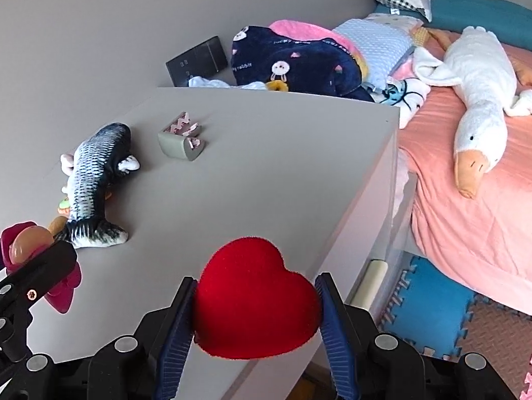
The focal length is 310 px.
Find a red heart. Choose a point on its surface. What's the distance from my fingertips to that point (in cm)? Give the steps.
Where the fingertips would meet: at (259, 292), depth ≈ 12.9 cm
Red heart: at (252, 310), depth ≈ 10.0 cm
Ahead = object depth − fingertip depth = 10.0 − 12.9 = -2.9 cm
Right of the fingertips ≈ -0.3 cm
Down from the fingertips ≈ -0.2 cm
Straight-line distance = √(ahead² + right² + down²) = √((-2.9)² + (-0.3)² + (-0.2)²) = 2.9 cm
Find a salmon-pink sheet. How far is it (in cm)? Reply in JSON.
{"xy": [503, 239], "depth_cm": 61.0}
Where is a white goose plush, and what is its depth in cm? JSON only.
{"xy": [478, 67], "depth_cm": 69.6}
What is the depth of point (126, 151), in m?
0.356
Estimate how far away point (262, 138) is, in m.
0.357
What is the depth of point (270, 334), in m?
0.096
